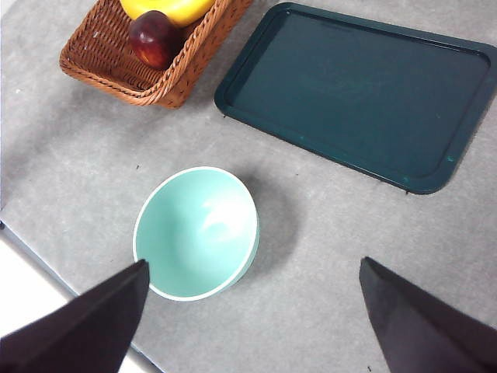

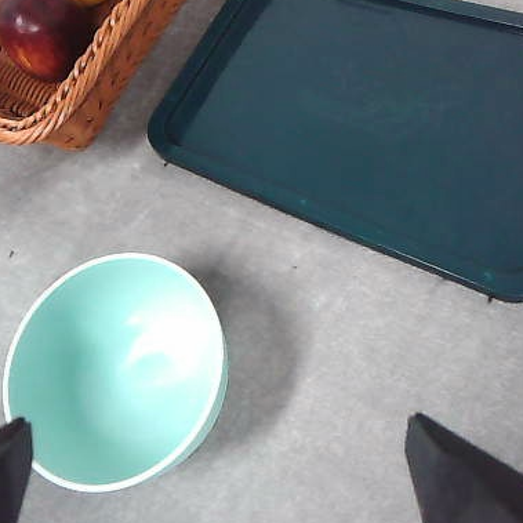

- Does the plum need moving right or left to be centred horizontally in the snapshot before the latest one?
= right
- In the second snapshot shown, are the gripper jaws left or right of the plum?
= right
